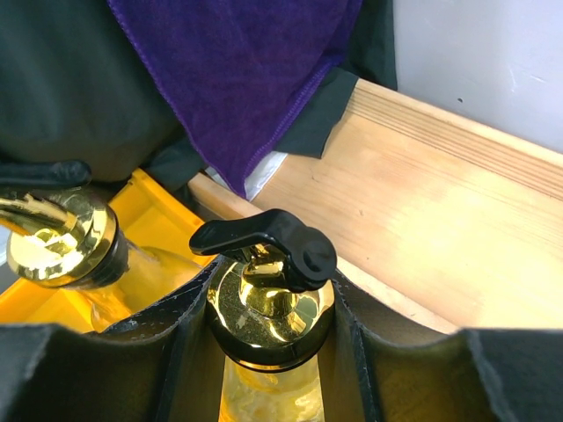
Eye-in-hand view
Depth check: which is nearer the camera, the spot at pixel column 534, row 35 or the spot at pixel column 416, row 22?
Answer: The spot at pixel column 534, row 35.
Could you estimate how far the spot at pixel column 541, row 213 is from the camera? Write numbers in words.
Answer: Fifteen inches.
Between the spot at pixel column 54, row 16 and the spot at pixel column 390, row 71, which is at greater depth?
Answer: The spot at pixel column 390, row 71.
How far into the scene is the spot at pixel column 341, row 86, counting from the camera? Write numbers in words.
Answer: Seventeen inches.
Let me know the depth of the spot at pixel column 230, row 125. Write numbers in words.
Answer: Thirteen inches.
